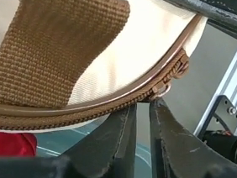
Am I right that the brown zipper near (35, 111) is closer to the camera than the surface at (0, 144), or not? yep
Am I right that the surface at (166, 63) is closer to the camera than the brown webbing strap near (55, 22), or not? nope
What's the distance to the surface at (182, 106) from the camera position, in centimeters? 53 centimeters
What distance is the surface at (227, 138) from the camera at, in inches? 20 inches
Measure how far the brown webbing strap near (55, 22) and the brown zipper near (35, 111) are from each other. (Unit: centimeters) 3 centimeters
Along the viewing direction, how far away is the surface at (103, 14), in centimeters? 9 centimeters
